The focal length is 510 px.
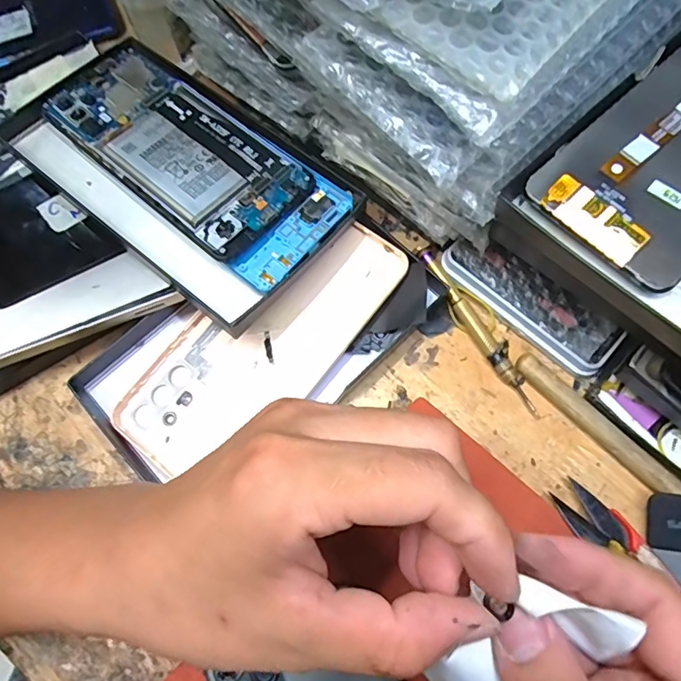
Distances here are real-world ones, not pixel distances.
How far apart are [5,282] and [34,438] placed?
0.08 metres

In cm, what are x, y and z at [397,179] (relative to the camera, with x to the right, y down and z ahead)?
(2.8, -7.8, 25.0)

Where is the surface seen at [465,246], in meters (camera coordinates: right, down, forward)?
(0.066, -0.049, 0.270)

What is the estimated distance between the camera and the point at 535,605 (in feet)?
0.50

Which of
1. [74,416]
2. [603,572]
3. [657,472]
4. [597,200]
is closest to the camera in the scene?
[603,572]

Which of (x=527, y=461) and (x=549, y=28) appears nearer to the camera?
(x=549, y=28)

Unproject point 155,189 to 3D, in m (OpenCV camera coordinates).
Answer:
(-0.095, -0.078, 0.264)

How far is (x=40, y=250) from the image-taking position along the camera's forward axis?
272 millimetres

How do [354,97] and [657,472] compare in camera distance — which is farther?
[657,472]

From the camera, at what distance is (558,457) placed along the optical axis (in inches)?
10.03

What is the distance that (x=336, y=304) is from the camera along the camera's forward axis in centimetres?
27.1

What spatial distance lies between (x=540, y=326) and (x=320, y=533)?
17.3 centimetres

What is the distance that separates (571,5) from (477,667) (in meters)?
0.22

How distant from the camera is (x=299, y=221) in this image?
0.880 feet

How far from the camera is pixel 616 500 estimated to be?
247 millimetres

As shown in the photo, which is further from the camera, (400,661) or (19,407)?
(19,407)

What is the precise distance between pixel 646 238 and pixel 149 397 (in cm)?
23.6

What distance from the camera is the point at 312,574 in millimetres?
155

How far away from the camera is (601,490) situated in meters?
0.25

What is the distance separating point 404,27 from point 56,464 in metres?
0.25

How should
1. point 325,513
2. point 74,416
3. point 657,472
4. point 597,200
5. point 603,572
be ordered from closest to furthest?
1. point 325,513
2. point 603,572
3. point 597,200
4. point 657,472
5. point 74,416

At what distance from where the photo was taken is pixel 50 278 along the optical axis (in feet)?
0.87

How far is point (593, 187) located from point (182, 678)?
0.27m
